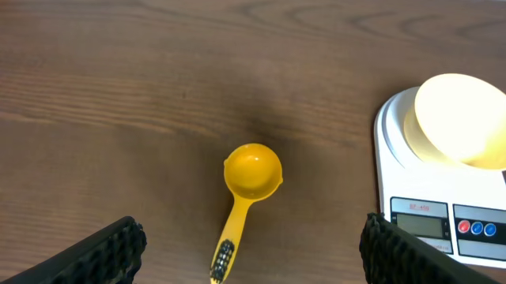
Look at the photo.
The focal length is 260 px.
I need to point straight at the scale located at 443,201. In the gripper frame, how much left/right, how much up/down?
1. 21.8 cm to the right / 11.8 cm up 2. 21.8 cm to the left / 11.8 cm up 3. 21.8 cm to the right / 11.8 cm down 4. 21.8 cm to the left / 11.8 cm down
3
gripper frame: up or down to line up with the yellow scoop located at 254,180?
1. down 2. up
1
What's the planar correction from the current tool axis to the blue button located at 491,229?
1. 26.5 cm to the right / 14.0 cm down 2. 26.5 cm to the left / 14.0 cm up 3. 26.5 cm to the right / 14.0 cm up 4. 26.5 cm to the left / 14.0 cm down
1
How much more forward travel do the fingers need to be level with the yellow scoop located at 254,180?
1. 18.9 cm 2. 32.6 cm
1
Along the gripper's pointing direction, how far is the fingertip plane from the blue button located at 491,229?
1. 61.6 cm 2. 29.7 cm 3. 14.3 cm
3
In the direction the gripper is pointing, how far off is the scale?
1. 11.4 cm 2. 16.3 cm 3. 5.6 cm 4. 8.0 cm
2
